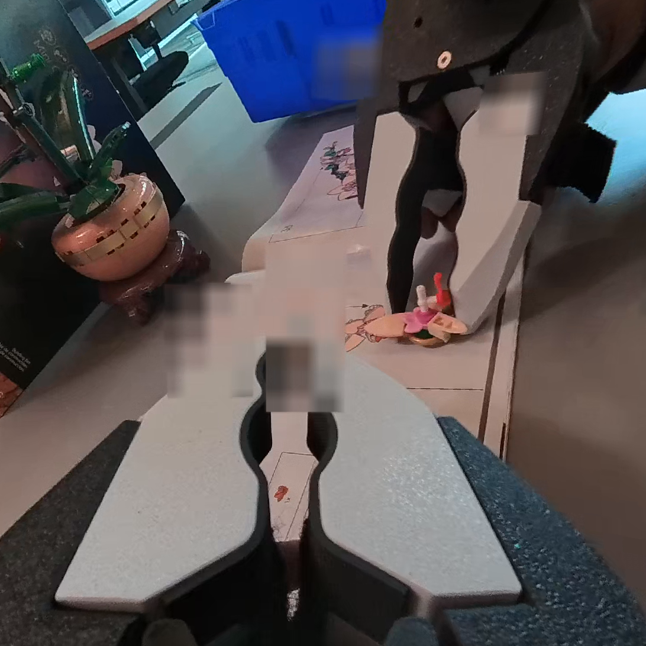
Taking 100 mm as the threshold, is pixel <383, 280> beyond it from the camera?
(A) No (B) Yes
B

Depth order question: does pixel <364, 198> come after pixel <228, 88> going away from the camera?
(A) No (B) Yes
A

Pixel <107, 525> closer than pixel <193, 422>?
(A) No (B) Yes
B

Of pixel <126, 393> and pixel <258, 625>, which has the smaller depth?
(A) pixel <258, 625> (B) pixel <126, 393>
A

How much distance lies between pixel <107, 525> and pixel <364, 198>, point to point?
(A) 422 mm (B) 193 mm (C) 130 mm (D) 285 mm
B

